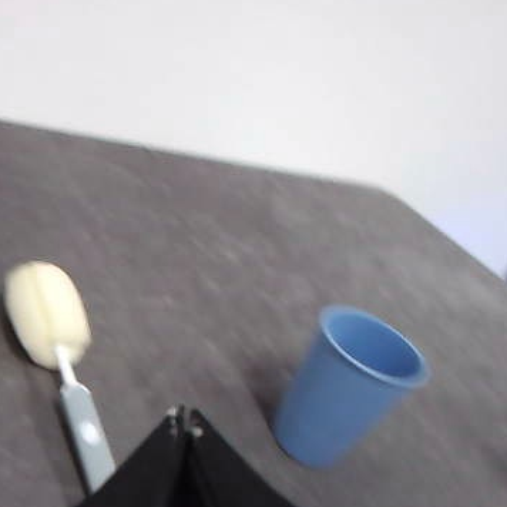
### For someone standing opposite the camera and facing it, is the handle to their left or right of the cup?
right

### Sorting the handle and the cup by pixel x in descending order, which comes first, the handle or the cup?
the cup

